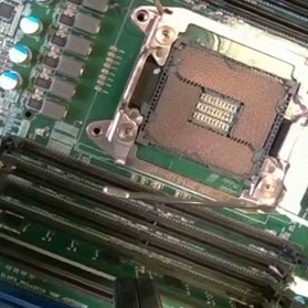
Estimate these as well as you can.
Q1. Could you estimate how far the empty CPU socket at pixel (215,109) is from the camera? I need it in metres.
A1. 0.201 m

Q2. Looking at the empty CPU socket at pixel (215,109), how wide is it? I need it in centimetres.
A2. 5.9 cm

